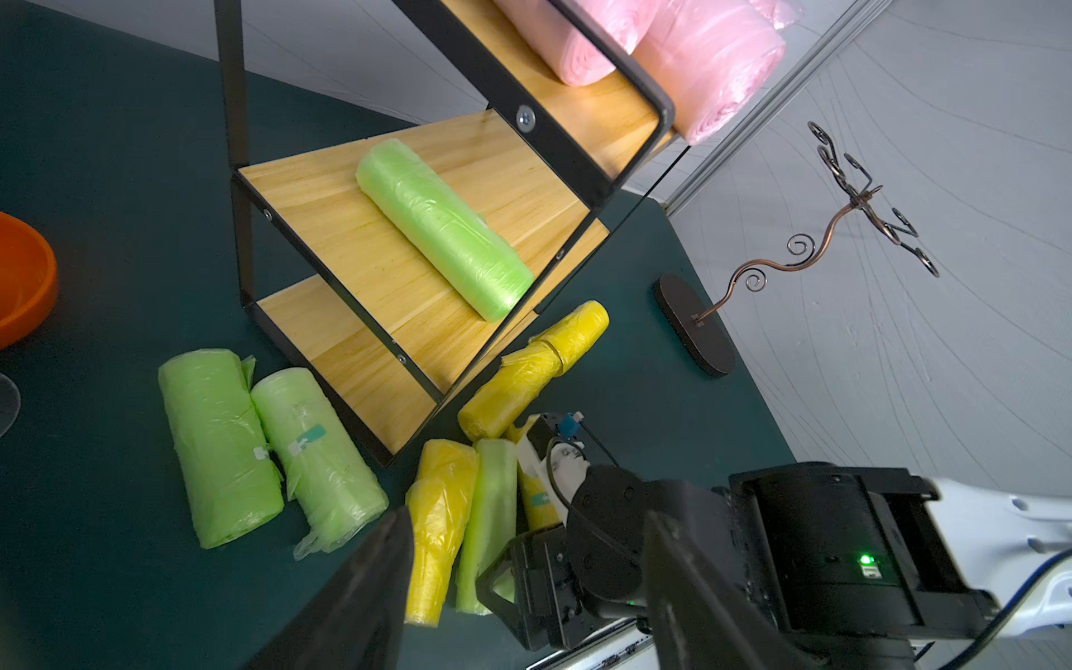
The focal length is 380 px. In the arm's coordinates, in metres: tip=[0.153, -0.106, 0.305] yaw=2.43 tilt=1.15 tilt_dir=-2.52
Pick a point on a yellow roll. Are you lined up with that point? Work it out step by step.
Yellow roll: at (441, 492)
Going straight down, the gripper lands at: (361, 587)
Offset right in the picture ≈ 0.042 m
Offset up in the picture ≈ 0.064 m
Picture right, in the arm's axes = (cos(yaw), sin(yaw)) = (cos(2.43), sin(2.43)) = (-0.757, 0.653)
Picture up, in the arm's axes = (-sin(yaw), cos(yaw)) = (-0.653, -0.757)
Move = offset right · picture right + offset up · picture up = 0.042 · (-0.757, 0.653) + 0.064 · (-0.653, -0.757) = (-0.074, -0.021) m
Target = tip + move = (0.153, -0.106) + (-0.074, -0.021) = (0.079, -0.127) m
Distance to move = √((-0.074)² + (-0.021)²) = 0.077 m
Lined up (within 0.02 m)? 0.077 ≥ 0.02, so no
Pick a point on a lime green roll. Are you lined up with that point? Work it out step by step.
Lime green roll: at (482, 266)
Going straight down, the gripper lands at: (361, 587)
Offset right in the picture ≈ 0.010 m
Offset up in the picture ≈ 0.168 m
Picture right, in the arm's axes = (cos(yaw), sin(yaw)) = (cos(2.43), sin(2.43)) = (-0.757, 0.653)
Picture up, in the arm's axes = (-sin(yaw), cos(yaw)) = (-0.653, -0.757)
Move = offset right · picture right + offset up · picture up = 0.010 · (-0.757, 0.653) + 0.168 · (-0.653, -0.757) = (-0.117, -0.121) m
Target = tip + move = (0.153, -0.106) + (-0.117, -0.121) = (0.036, -0.227) m
Distance to move = √((-0.117)² + (-0.121)²) = 0.168 m
Lined up (within 0.02 m)? 0.168 ≥ 0.02, so no
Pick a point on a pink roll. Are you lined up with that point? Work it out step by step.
Pink roll: at (709, 49)
Going straight down, the gripper lands at: (361, 587)
Offset right in the picture ≈ 0.041 m
Offset up in the picture ≈ 0.154 m
Picture right, in the arm's axes = (cos(yaw), sin(yaw)) = (cos(2.43), sin(2.43)) = (-0.757, 0.653)
Picture up, in the arm's axes = (-sin(yaw), cos(yaw)) = (-0.653, -0.757)
Move = offset right · picture right + offset up · picture up = 0.041 · (-0.757, 0.653) + 0.154 · (-0.653, -0.757) = (-0.132, -0.090) m
Target = tip + move = (0.153, -0.106) + (-0.132, -0.090) = (0.021, -0.196) m
Distance to move = √((-0.132)² + (-0.090)²) = 0.160 m
Lined up (within 0.02 m)? 0.160 ≥ 0.02, so no
